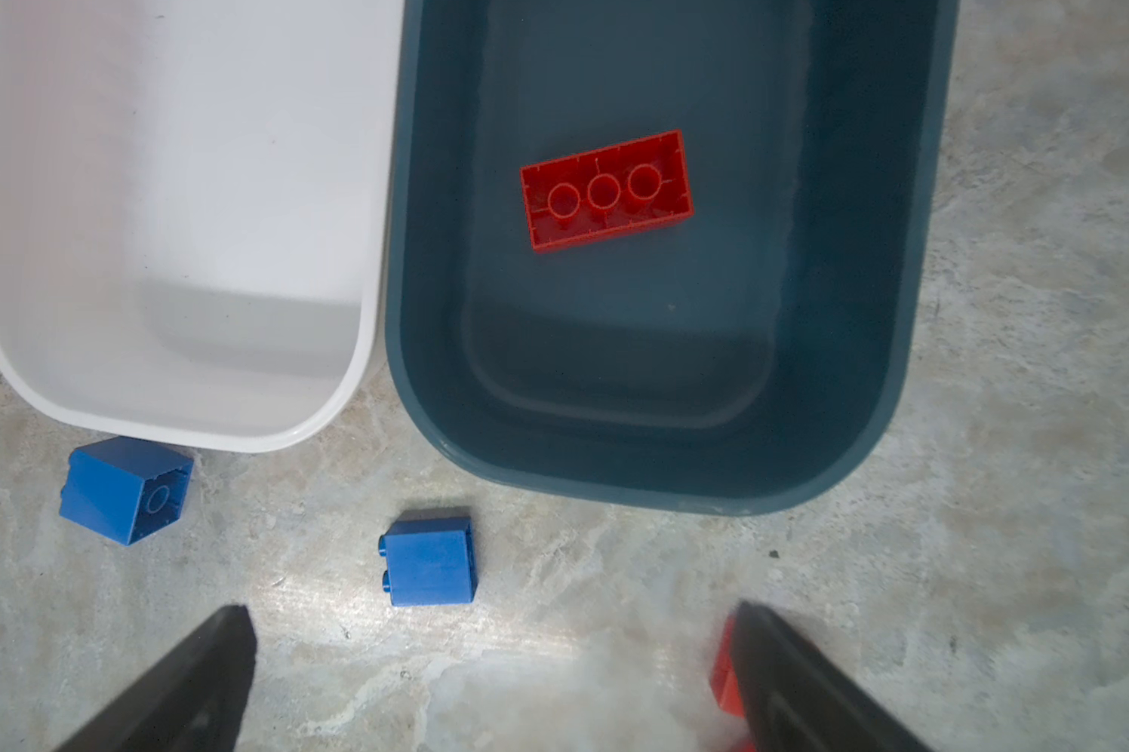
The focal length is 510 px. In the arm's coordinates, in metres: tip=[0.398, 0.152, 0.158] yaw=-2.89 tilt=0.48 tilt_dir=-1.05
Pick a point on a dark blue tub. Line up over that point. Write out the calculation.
Dark blue tub: pixel (669, 368)
Where the gripper would land: (530, 458)
Error right in the picture ≈ 0.061 m
Error up in the picture ≈ 0.040 m
Picture right, in the arm's axes = (cos(yaw), sin(yaw)) = (cos(-2.89), sin(-2.89)) = (-0.969, -0.249)
Picture up, in the arm's axes = (-sin(yaw), cos(yaw)) = (0.249, -0.969)
Move = error right · picture right + error up · picture up = 0.061 · (-0.969, -0.249) + 0.040 · (0.249, -0.969) = (-0.049, -0.054) m
Goal = tip + move = (0.398, 0.152) + (-0.049, -0.054) = (0.349, 0.098) m
Distance to move = √((-0.049)² + (-0.054)²) = 0.073 m
Lined up already (within 0.02 m)? 0.073 ≥ 0.02, so no
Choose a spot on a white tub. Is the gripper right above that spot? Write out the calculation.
White tub: pixel (192, 22)
Where the gripper would land: (530, 458)
Error right in the picture ≈ -0.163 m
Error up in the picture ≈ 0.198 m
Picture right, in the arm's axes = (cos(yaw), sin(yaw)) = (cos(-2.89), sin(-2.89)) = (-0.969, -0.249)
Picture up, in the arm's axes = (-sin(yaw), cos(yaw)) = (0.249, -0.969)
Move = error right · picture right + error up · picture up = -0.163 · (-0.969, -0.249) + 0.198 · (0.249, -0.969) = (0.207, -0.151) m
Goal = tip + move = (0.398, 0.152) + (0.207, -0.151) = (0.605, 0.001) m
Distance to move = √(0.207² + (-0.151)²) = 0.256 m
Lined up (within 0.02 m)? 0.256 ≥ 0.02, so no
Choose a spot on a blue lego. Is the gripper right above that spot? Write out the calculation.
Blue lego: pixel (126, 487)
Where the gripper would land: (530, 458)
Error right in the picture ≈ -0.181 m
Error up in the picture ≈ -0.010 m
Picture right, in the arm's axes = (cos(yaw), sin(yaw)) = (cos(-2.89), sin(-2.89)) = (-0.969, -0.249)
Picture up, in the arm's axes = (-sin(yaw), cos(yaw)) = (0.249, -0.969)
Move = error right · picture right + error up · picture up = -0.181 · (-0.969, -0.249) + (-0.010) · (0.249, -0.969) = (0.173, 0.055) m
Goal = tip + move = (0.398, 0.152) + (0.173, 0.055) = (0.571, 0.207) m
Distance to move = √(0.173² + 0.055²) = 0.182 m
Lined up (within 0.02 m)? 0.182 ≥ 0.02, so no
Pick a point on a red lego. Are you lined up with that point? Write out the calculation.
Red lego: pixel (609, 191)
Where the gripper would land: (530, 458)
Error right in the picture ≈ 0.034 m
Error up in the picture ≈ 0.108 m
Picture right, in the arm's axes = (cos(yaw), sin(yaw)) = (cos(-2.89), sin(-2.89)) = (-0.969, -0.249)
Picture up, in the arm's axes = (-sin(yaw), cos(yaw)) = (0.249, -0.969)
Move = error right · picture right + error up · picture up = 0.034 · (-0.969, -0.249) + 0.108 · (0.249, -0.969) = (-0.006, -0.113) m
Goal = tip + move = (0.398, 0.152) + (-0.006, -0.113) = (0.392, 0.039) m
Distance to move = √((-0.006)² + (-0.113)²) = 0.113 m
Lined up (within 0.02 m)? 0.113 ≥ 0.02, so no
